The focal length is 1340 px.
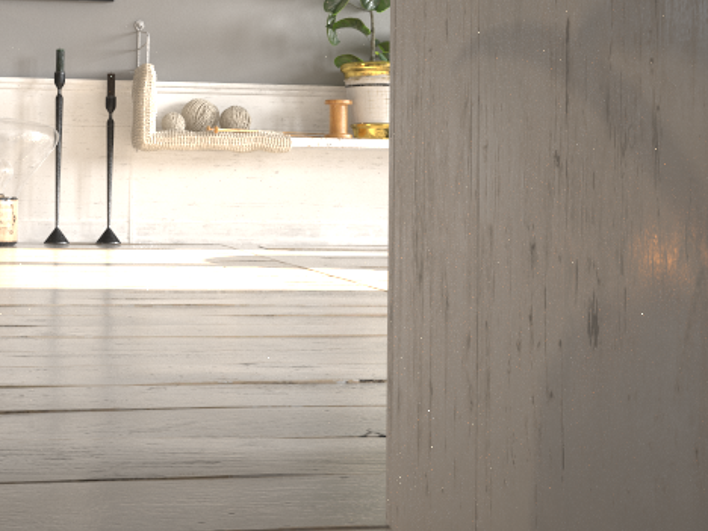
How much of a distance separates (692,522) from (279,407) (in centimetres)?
86

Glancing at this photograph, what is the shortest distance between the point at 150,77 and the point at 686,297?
4.13m

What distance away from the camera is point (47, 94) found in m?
4.75

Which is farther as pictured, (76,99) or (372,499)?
(76,99)

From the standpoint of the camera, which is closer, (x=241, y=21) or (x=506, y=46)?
(x=506, y=46)

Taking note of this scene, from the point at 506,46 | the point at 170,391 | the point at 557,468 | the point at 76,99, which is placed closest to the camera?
the point at 557,468

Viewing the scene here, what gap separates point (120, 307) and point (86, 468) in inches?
53.5

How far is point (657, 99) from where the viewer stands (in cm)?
57

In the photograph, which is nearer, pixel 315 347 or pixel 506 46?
pixel 506 46

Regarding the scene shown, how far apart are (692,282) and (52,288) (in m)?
2.39

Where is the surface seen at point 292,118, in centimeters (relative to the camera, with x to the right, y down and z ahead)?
(-23, -55, 501)

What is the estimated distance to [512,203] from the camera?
0.72 meters

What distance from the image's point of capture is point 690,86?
0.54m

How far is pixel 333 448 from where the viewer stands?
3.91ft

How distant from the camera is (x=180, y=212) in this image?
4916 mm

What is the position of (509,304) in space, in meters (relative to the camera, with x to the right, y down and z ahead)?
(0.08, 0.02, 0.73)

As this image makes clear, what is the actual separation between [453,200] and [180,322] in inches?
56.3

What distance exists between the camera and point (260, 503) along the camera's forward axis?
0.98 metres

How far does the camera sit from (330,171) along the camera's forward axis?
5.06 metres

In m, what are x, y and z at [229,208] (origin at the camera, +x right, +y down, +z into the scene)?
(-0.46, -0.21, 4.96)

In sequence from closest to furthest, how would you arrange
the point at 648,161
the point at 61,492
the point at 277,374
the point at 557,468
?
1. the point at 648,161
2. the point at 557,468
3. the point at 61,492
4. the point at 277,374

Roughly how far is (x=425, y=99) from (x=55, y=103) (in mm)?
4098

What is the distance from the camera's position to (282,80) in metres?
4.99
